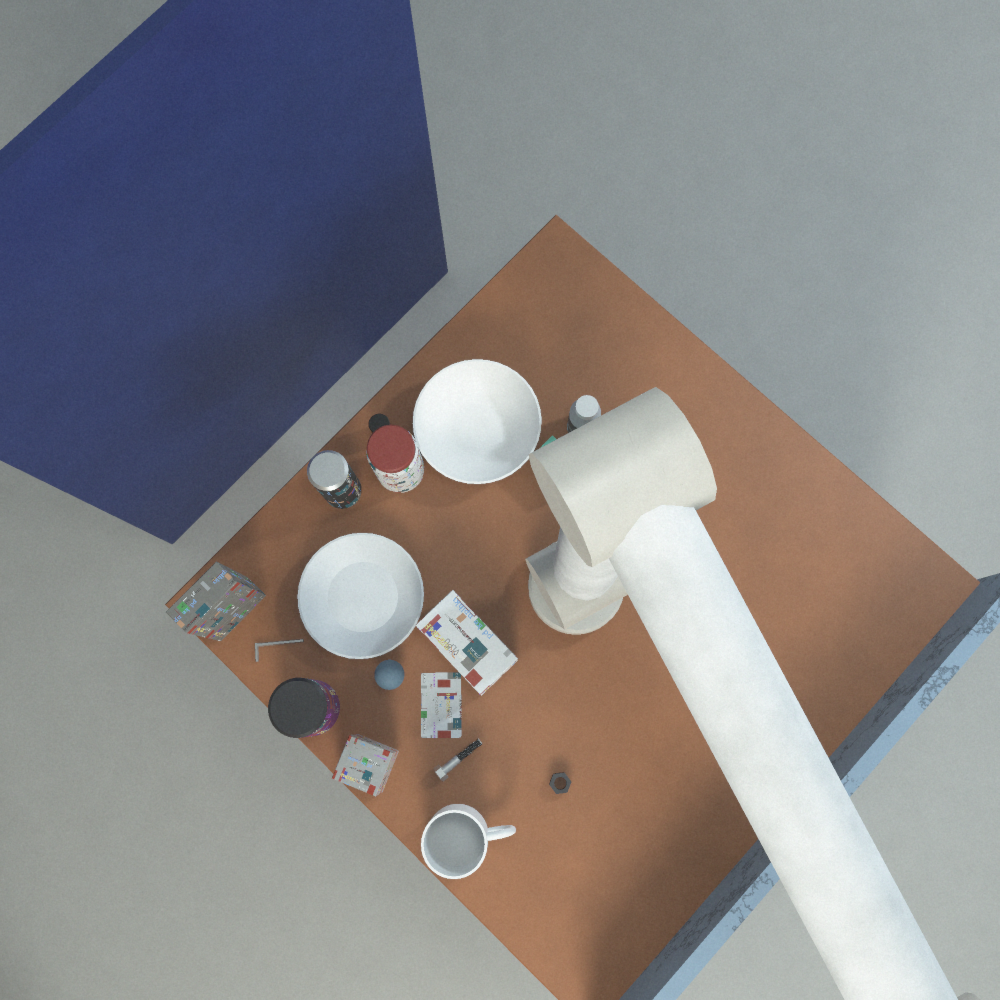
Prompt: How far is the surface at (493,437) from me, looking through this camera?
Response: 1.51 m.

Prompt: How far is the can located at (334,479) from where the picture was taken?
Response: 1.37 m.

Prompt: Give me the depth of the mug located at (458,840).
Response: 1.40 m.

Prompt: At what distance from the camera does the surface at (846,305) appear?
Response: 2.27 m.

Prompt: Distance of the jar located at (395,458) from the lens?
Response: 1.37 m.

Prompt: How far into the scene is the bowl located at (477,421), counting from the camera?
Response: 1.51 m.

